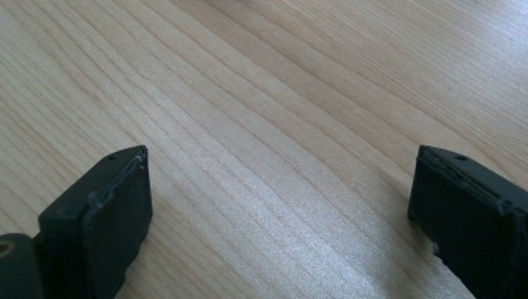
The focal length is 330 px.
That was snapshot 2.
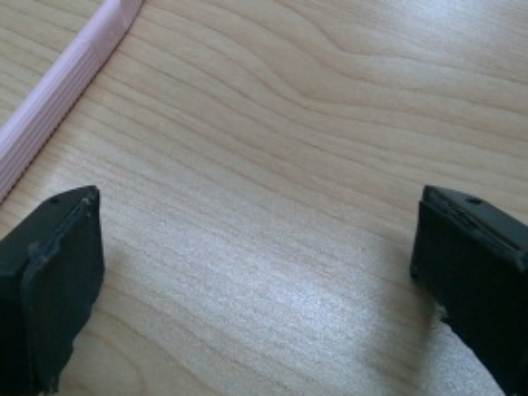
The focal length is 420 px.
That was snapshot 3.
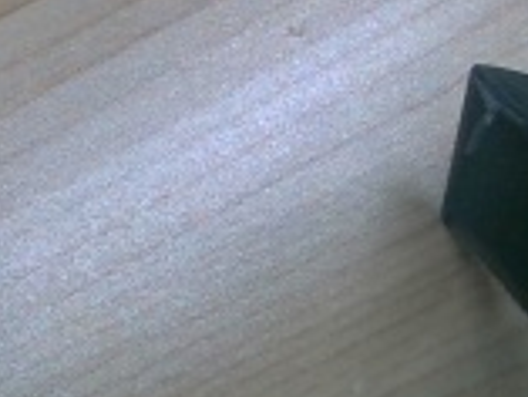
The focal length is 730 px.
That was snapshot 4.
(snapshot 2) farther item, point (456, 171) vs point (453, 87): Point (453, 87)
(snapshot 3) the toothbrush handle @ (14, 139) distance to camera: 106 mm
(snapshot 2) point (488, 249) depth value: 65 mm
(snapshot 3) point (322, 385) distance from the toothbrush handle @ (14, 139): 100 mm
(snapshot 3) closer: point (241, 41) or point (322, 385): Point (322, 385)
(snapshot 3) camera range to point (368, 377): 96 mm
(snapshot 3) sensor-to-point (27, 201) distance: 108 mm
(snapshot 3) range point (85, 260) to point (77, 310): 9 mm
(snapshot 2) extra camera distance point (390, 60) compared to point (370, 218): 30 mm
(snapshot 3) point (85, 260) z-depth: 78 mm
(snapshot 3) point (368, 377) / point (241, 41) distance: 109 mm
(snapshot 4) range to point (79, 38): 110 mm
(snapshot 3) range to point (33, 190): 110 mm
